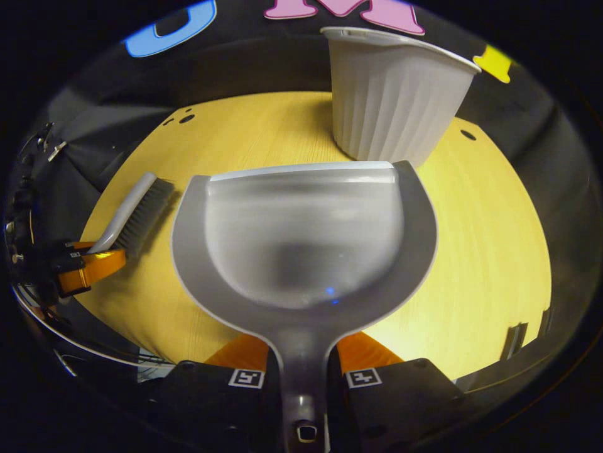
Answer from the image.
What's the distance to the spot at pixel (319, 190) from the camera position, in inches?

7.0

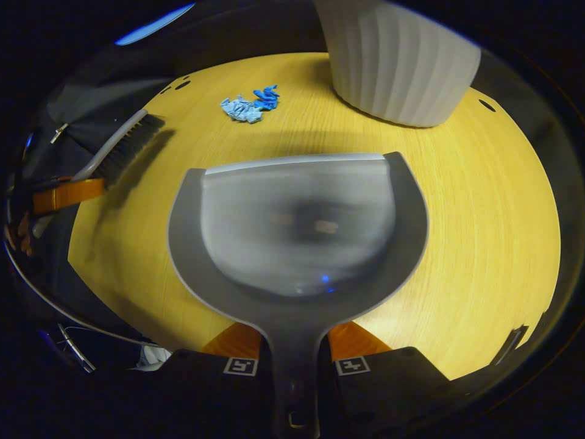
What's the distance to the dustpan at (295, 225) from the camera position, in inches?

6.4

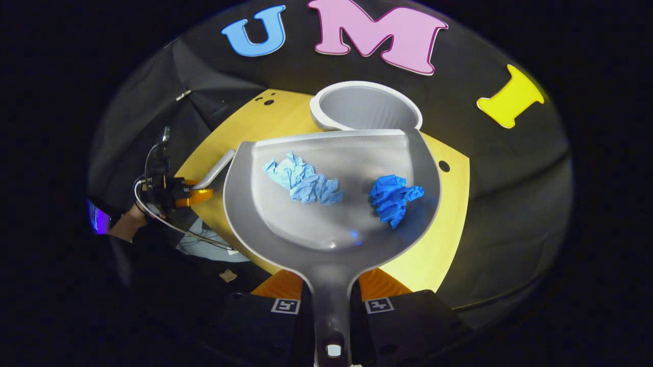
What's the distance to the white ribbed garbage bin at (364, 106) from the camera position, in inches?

13.2

